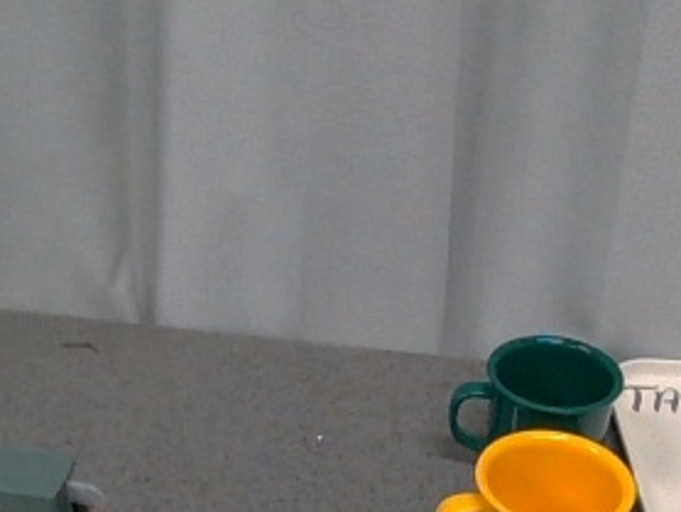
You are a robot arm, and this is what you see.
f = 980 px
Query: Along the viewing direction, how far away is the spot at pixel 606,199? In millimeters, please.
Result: 630 millimeters
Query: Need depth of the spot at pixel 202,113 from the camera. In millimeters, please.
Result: 647 millimeters
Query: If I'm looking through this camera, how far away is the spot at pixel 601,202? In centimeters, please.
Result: 63.1 centimeters
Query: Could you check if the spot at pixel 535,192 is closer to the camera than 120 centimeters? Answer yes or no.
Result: yes
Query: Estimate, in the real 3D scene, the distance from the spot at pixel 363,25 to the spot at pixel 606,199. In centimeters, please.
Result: 18.6 centimeters
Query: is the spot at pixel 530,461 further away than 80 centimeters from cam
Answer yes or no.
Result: no
